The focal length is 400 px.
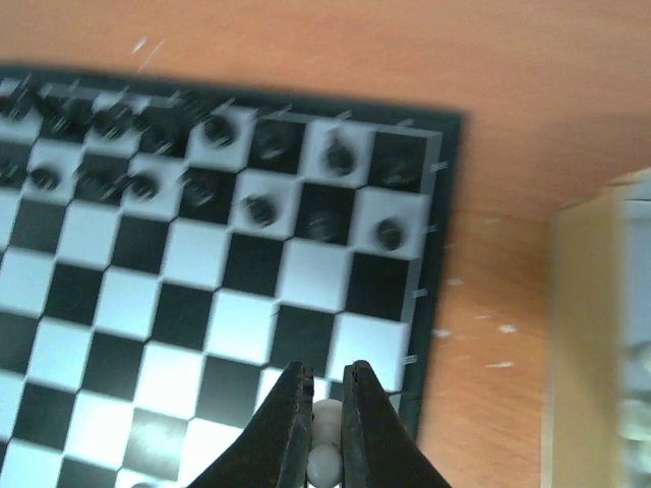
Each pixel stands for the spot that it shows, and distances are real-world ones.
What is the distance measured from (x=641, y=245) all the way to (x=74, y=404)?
29.5 centimetres

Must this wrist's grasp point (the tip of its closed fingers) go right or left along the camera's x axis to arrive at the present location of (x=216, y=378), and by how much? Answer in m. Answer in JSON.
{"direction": "left", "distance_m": 0.056}

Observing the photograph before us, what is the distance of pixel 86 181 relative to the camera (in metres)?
0.217

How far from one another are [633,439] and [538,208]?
113 millimetres

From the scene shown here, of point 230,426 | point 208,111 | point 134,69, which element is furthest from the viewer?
point 134,69

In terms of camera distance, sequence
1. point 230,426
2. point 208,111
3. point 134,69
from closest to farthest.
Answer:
point 230,426 < point 208,111 < point 134,69

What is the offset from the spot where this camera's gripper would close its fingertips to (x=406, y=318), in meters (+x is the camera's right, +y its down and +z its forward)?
(0.037, 0.004, 0.095)

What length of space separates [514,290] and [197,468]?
180 millimetres

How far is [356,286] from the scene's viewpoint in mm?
195

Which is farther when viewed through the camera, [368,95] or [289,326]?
[368,95]

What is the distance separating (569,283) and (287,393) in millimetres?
158

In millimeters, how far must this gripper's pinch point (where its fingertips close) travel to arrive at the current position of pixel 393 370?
101

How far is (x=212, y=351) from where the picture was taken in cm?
19.8

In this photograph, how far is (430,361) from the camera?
20.1 cm

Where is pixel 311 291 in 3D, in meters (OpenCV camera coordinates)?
(-0.007, 0.024, 0.197)

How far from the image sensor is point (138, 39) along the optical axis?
0.808 feet

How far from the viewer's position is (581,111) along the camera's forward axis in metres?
0.208

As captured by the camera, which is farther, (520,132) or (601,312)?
(520,132)

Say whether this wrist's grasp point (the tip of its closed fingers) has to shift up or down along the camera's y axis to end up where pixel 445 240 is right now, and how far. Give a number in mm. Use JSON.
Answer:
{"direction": "up", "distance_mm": 33}

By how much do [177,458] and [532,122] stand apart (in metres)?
0.250

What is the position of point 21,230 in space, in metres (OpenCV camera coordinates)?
(-0.170, -0.007, 0.220)

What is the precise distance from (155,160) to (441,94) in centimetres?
16.1

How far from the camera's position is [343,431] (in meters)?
0.087

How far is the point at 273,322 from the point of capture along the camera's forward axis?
0.197 m

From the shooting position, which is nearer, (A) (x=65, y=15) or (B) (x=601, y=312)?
(B) (x=601, y=312)

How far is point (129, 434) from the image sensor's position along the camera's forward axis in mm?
197

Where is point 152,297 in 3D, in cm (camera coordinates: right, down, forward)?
(-9.0, 2.9, 20.6)
